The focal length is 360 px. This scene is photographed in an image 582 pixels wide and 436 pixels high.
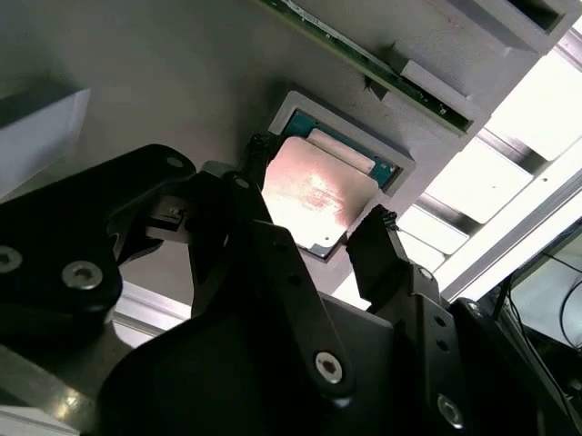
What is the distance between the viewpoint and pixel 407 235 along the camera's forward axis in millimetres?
184

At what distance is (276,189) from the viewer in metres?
0.145

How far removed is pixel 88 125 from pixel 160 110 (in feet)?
0.105

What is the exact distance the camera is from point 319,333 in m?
0.069

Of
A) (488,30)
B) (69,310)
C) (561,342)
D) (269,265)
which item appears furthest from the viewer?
(561,342)

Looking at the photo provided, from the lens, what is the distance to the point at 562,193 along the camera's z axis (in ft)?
0.552

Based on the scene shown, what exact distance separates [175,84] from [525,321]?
145.4 cm

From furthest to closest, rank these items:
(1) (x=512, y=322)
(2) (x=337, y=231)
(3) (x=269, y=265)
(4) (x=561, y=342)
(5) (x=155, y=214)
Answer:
1. (4) (x=561, y=342)
2. (1) (x=512, y=322)
3. (2) (x=337, y=231)
4. (5) (x=155, y=214)
5. (3) (x=269, y=265)

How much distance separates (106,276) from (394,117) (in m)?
0.118

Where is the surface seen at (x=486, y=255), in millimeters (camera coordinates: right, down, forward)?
(104, 21, 190)

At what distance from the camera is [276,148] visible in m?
0.139

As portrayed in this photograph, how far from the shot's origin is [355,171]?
14.0 centimetres

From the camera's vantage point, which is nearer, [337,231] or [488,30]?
[488,30]

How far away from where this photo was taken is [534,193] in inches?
6.63

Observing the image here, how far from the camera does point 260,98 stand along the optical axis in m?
0.140

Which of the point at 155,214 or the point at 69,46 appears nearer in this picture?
the point at 155,214

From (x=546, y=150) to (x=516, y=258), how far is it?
61mm

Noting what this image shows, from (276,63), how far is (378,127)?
47mm

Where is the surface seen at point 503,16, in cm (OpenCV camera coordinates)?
(6.2, -5.8, 10.3)

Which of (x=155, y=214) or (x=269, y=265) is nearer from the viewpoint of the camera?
(x=269, y=265)

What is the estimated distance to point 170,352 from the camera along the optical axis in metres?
0.061

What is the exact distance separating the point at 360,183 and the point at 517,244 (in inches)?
4.03

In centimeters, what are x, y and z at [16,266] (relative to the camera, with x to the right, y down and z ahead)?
(-4.5, 0.8, 5.8)
